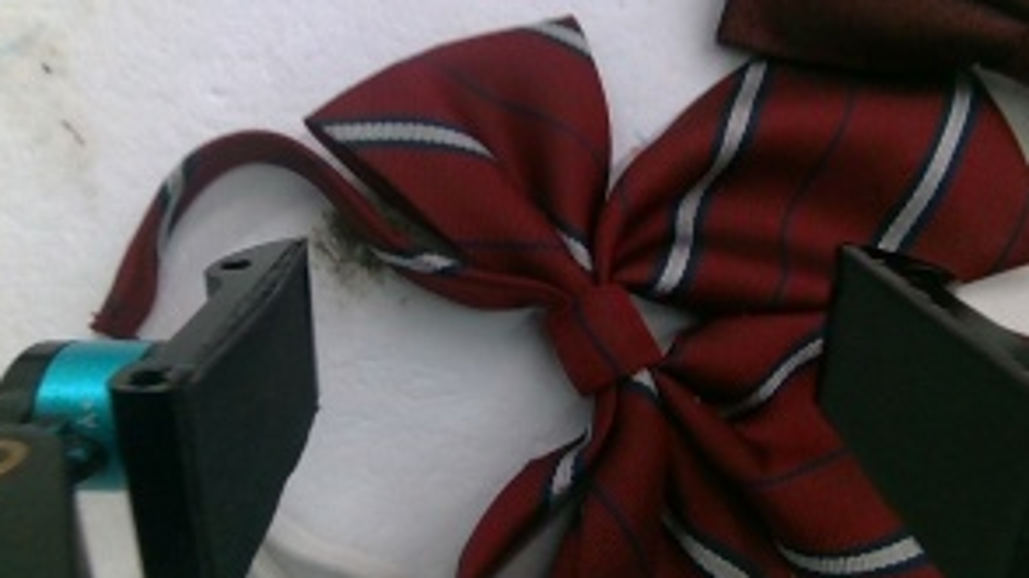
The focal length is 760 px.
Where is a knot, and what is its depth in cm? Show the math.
Location: (600, 331)
Opposite edges: (562, 356), (641, 317)
Size in the image = sqrt((641 - 562)^2 + (356 - 317)^2) = 88 px
Actual size ≈ 1.5 cm
Distance from the camera = focal length * actual size / size in the image = 760 * 1.5 / 88 = 13.0 cm
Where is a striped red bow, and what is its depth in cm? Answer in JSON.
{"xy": [712, 502], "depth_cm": 12.6}
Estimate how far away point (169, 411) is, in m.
0.07
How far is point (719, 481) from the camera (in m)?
0.13
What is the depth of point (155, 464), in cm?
6.7
